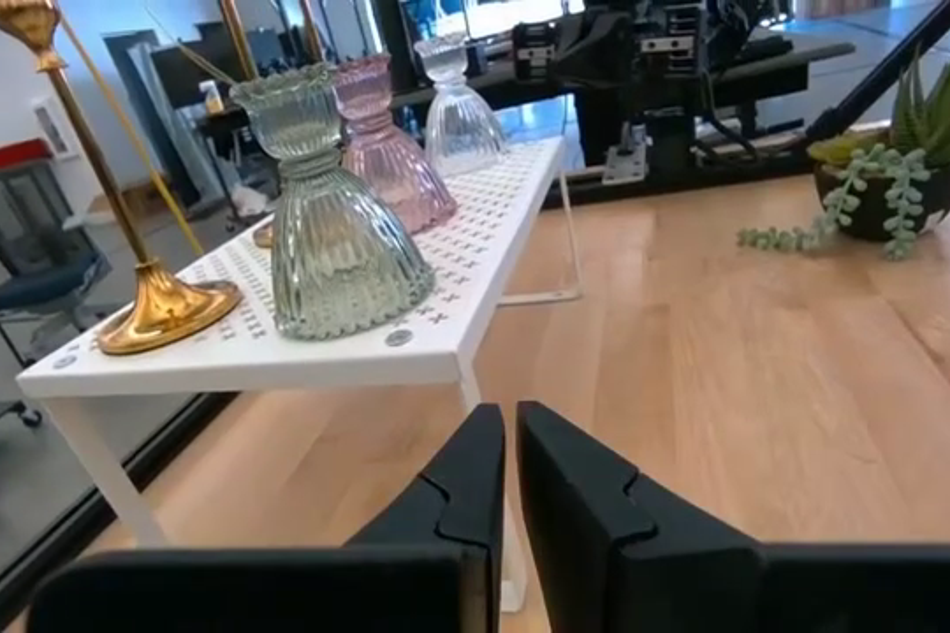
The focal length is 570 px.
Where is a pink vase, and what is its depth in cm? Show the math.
Pixel: (384, 159)
Edges: (344, 63), (420, 230)
Span in the image = sqrt((420 - 344)^2 + (230 - 63)^2) = 183 px
True span ≈ 9.1 cm
Depth = focal length * true span / span in the image = 570 * 9.1 / 183 = 28.3 cm
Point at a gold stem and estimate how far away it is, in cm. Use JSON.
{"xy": [55, 72], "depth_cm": 22.3}
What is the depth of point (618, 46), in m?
0.49
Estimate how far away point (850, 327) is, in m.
0.36
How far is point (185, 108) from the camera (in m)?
4.35
